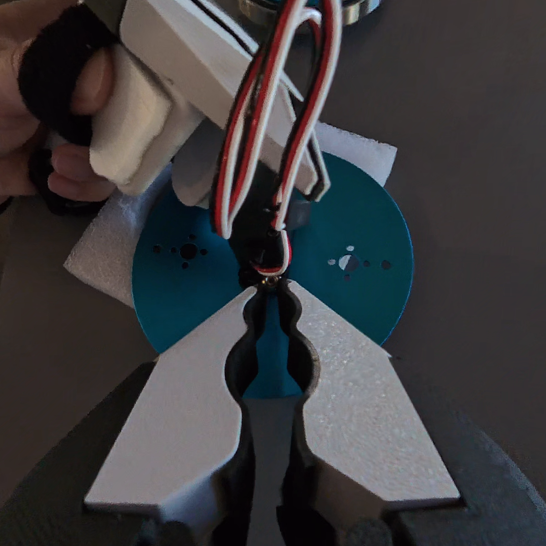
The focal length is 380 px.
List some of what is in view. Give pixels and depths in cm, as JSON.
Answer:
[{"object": "blue disc", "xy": [354, 259], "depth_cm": 16.2}, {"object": "dark table", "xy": [512, 209], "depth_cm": 18.0}, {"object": "small black servo", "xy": [256, 224], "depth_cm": 12.8}]

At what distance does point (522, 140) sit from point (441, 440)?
0.182 m

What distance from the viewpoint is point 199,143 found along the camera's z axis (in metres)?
0.154

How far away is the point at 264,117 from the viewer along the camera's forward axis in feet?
0.295

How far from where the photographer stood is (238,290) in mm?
162

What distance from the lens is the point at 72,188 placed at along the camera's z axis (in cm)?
17.7

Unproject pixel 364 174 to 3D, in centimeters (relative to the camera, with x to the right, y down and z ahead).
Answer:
(4.2, -4.3, 18.0)

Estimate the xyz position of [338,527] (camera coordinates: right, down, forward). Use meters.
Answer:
(0.013, 0.049, 0.067)

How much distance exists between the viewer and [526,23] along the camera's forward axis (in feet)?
0.752

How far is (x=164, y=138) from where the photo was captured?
0.122 m

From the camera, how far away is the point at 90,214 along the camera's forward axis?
202 millimetres

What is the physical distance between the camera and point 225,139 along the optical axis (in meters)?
0.093
